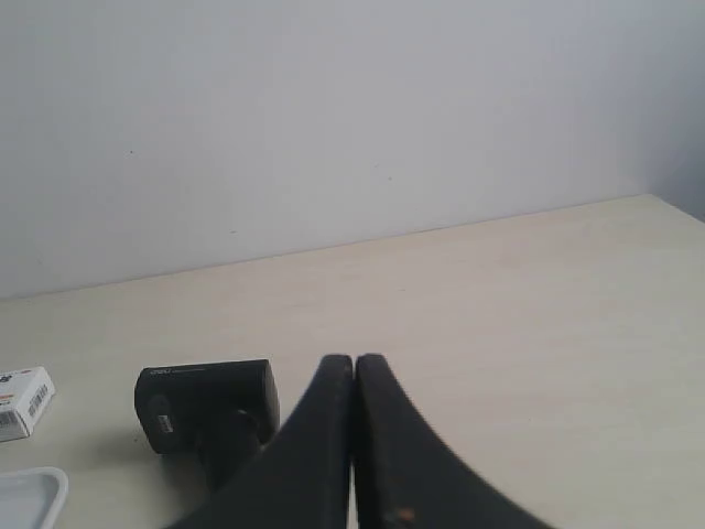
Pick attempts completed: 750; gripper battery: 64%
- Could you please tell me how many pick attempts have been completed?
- 750 pick attempts
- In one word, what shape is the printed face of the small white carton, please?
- Rectangular
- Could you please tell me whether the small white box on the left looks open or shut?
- The small white box looks shut.
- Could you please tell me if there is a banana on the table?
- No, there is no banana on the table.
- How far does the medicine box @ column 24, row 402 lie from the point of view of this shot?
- 17.8 in.
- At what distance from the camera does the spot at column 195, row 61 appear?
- The depth is 23.1 in.
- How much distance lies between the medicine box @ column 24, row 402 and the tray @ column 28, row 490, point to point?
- 3.2 in or so.
